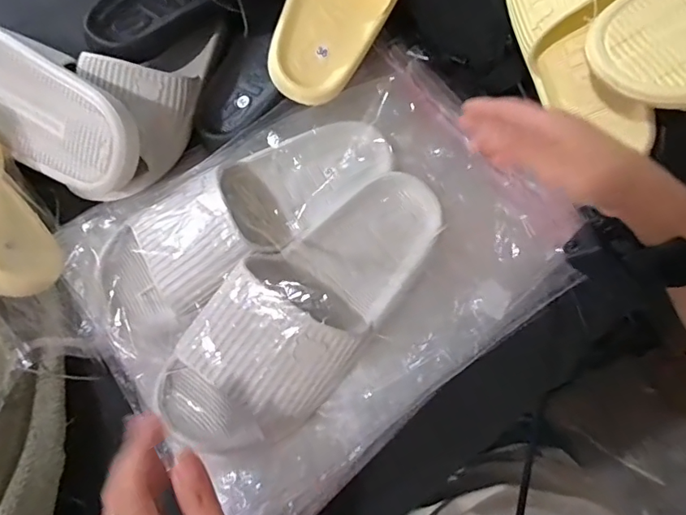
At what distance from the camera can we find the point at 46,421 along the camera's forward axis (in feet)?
1.236

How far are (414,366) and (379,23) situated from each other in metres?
0.315

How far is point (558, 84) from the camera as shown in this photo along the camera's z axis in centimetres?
44.9

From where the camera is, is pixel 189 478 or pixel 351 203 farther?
pixel 351 203

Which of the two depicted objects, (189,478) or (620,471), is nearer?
(189,478)

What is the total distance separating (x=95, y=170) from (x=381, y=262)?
9.85 inches

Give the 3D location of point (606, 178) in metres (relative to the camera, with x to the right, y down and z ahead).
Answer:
(0.173, -0.052, 0.315)

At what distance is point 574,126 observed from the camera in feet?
1.045

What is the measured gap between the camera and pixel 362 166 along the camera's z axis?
443 millimetres

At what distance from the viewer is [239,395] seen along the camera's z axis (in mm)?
356

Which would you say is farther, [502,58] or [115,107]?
[502,58]

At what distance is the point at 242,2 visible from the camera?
50.5cm

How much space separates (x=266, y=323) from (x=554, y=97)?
13.41 inches

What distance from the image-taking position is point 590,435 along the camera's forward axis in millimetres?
1156

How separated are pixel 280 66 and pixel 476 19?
8.07 inches

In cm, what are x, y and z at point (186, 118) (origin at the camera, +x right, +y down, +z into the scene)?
(-15.5, -13.8, 47.8)

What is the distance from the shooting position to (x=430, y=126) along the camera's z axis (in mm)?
470

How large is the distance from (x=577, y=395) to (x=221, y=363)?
107.7 centimetres

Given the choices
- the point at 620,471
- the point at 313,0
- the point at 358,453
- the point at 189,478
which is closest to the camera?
the point at 189,478

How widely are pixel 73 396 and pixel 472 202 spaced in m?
0.388

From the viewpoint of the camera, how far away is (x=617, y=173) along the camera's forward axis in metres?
0.311

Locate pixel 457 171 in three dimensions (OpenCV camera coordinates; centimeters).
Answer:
(10.8, -8.1, 45.5)

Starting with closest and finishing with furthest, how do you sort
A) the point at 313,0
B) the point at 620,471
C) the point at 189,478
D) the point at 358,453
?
the point at 189,478
the point at 358,453
the point at 313,0
the point at 620,471
